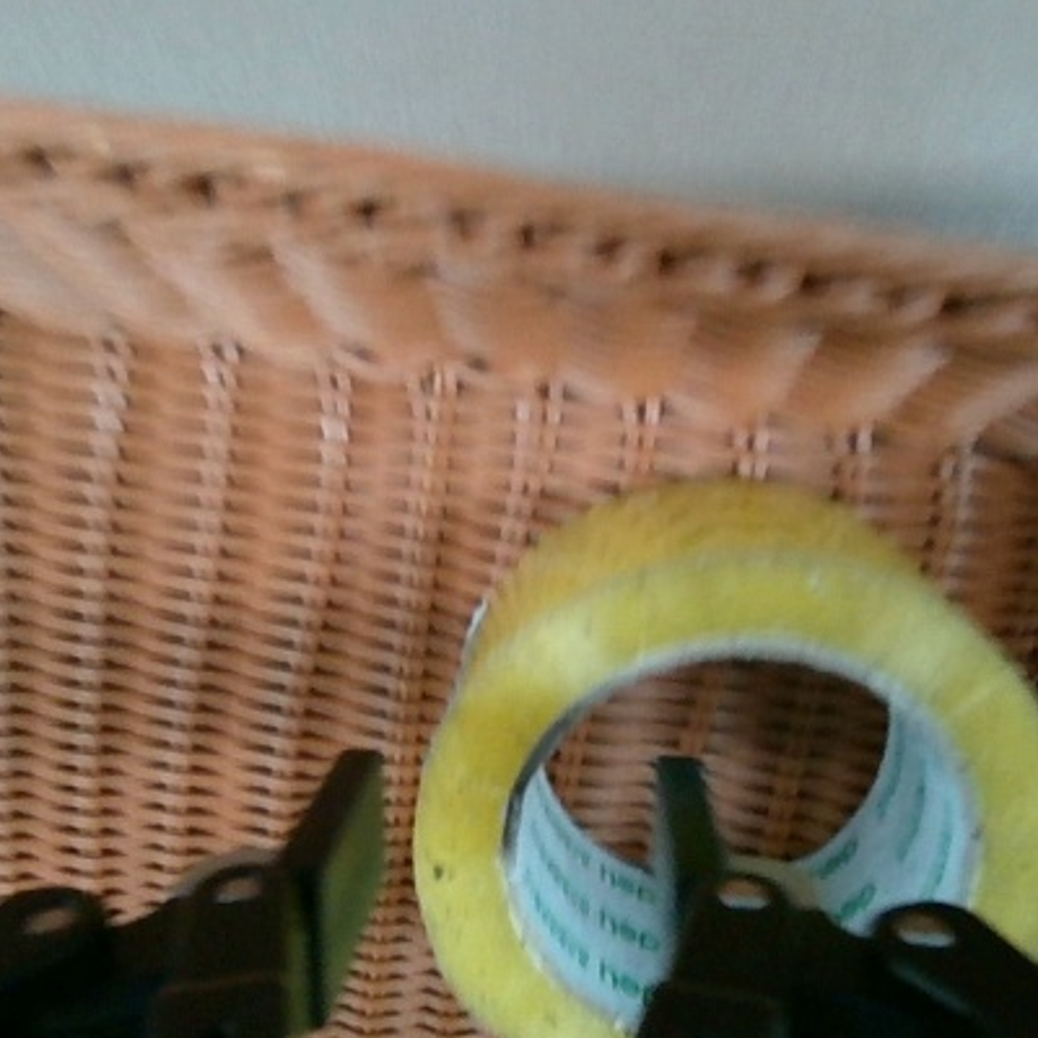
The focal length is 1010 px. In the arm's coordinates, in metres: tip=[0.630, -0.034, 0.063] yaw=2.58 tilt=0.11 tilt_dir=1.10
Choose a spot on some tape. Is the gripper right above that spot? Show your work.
Tape: at (551, 935)
Spot straight below the gripper: (518, 822)
Error right in the picture ≈ 0.005 m
Error up in the picture ≈ -0.027 m
Picture right, in the arm's axes = (cos(yaw), sin(yaw)) = (cos(2.58), sin(2.58)) = (-0.846, 0.533)
Picture up, in the arm's axes = (-sin(yaw), cos(yaw)) = (-0.533, -0.846)
Move = error right * picture right + error up * picture up = 0.005 * (-0.846, 0.533) + (-0.027) * (-0.533, -0.846) = (0.010, 0.026) m
New position = tip + move = (0.630, -0.034) + (0.010, 0.026) = (0.640, -0.008) m
Length of the move = sqrt(0.010^2 + 0.026^2) = 0.028 m
Lined up (within 0.02 m)? 0.028 >= 0.02, so no
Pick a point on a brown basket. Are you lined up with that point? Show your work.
Brown basket: at (159, 434)
Spot straight below the gripper: (518, 822)
Error right in the picture ≈ -0.075 m
Error up in the picture ≈ 0.061 m
Picture right, in the arm's axes = (cos(yaw), sin(yaw)) = (cos(2.58), sin(2.58)) = (-0.846, 0.533)
Picture up, in the arm's axes = (-sin(yaw), cos(yaw)) = (-0.533, -0.846)
Move = error right * picture right + error up * picture up = -0.075 * (-0.846, 0.533) + 0.061 * (-0.533, -0.846) = (0.031, -0.092) m
New position = tip + move = (0.630, -0.034) + (0.031, -0.092) = (0.661, -0.126) m
Length of the move = sqrt(0.031^2 + (-0.092)^2) = 0.097 m
Lined up (within 0.02 m)? 0.097 >= 0.02, so no
